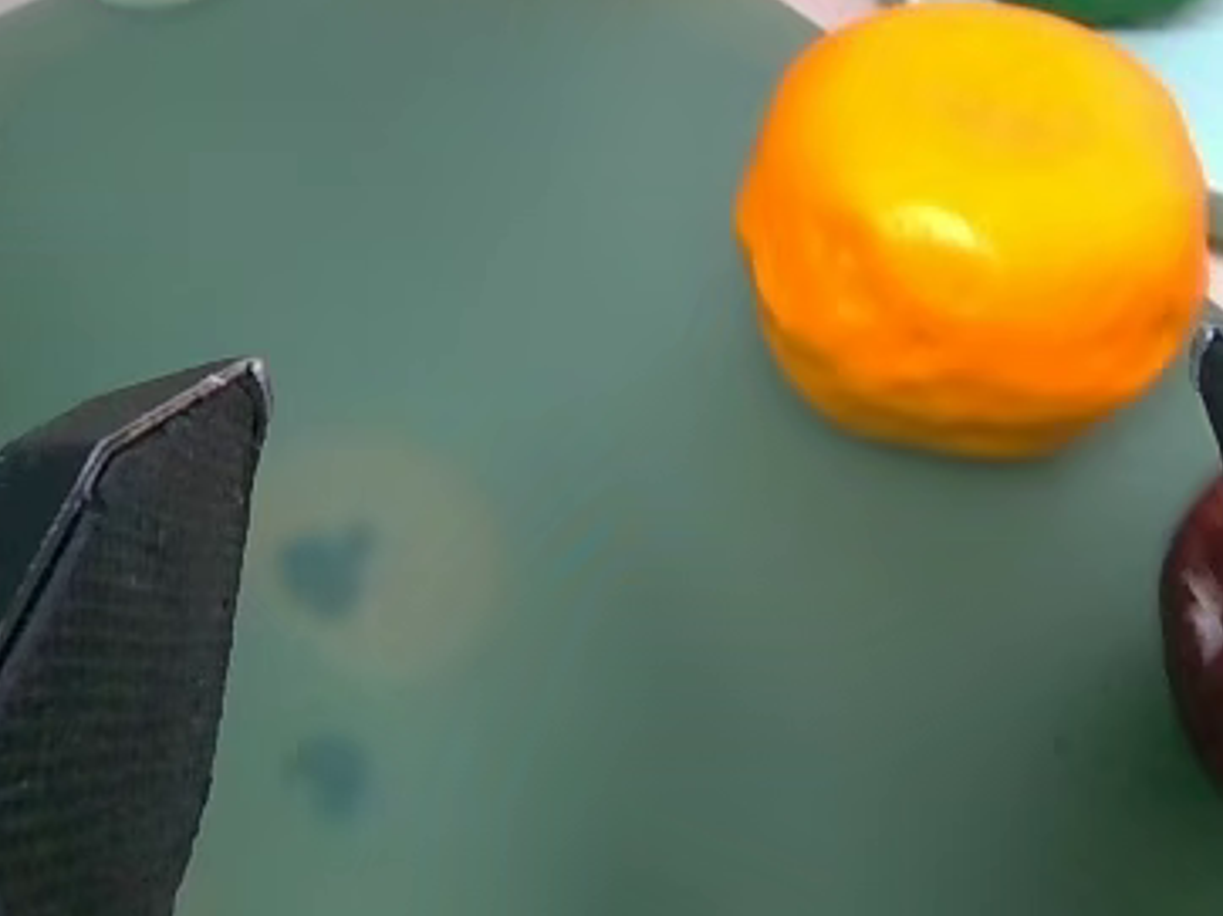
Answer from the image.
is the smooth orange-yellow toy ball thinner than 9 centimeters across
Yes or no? Yes.
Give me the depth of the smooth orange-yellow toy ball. 18.2 centimeters.
